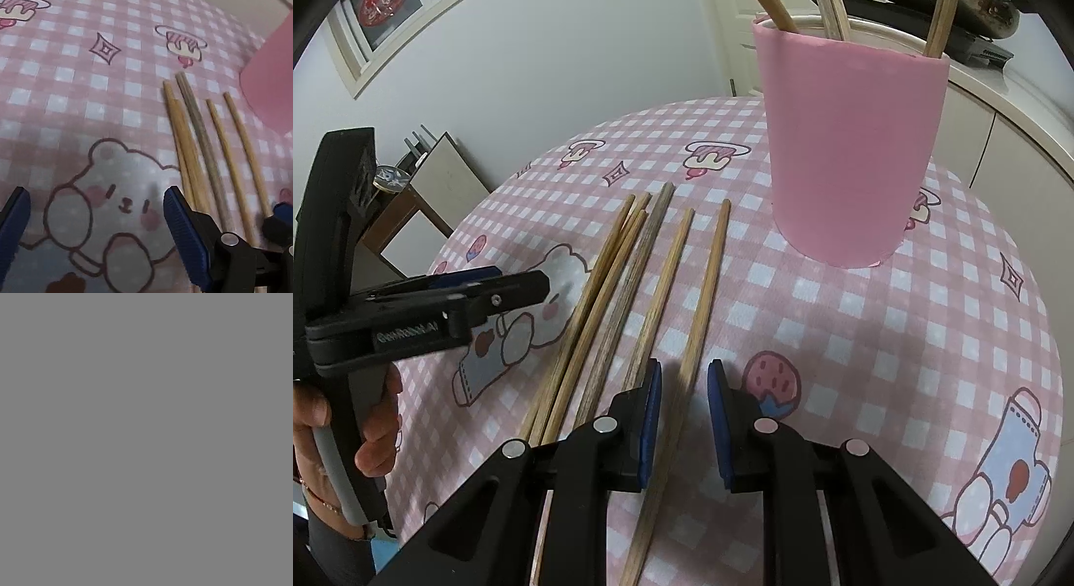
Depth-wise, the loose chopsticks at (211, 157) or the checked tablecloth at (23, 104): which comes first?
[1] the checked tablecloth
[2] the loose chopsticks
1
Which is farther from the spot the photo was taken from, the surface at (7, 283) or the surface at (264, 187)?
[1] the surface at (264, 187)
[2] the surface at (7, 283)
1
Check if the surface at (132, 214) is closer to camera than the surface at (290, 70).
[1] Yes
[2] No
1
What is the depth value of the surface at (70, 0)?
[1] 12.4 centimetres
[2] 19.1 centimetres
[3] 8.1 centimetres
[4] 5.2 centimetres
2
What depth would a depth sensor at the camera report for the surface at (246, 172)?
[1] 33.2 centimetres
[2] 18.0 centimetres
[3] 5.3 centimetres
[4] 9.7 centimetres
2
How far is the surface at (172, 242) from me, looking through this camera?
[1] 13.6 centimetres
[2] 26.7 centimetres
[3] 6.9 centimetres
1
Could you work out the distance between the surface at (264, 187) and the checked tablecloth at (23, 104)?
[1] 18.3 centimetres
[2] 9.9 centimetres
1
